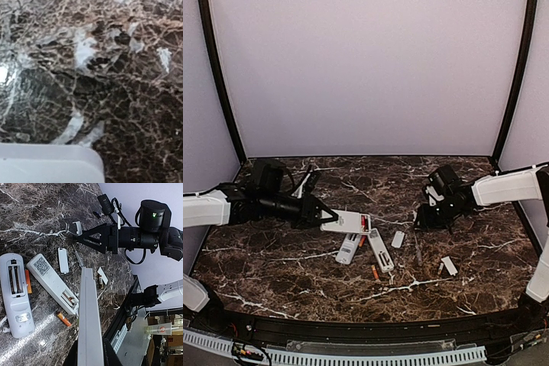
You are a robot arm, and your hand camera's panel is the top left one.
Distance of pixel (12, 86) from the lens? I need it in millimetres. 116 millimetres.
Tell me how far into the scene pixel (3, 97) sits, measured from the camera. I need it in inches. 4.6 inches.
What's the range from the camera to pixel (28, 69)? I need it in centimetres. 11.5 centimetres.
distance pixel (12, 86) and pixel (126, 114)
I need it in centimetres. 4.8 centimetres.
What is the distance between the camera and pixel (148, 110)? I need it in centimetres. 10.5 centimetres.
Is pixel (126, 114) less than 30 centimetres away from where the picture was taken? Yes.
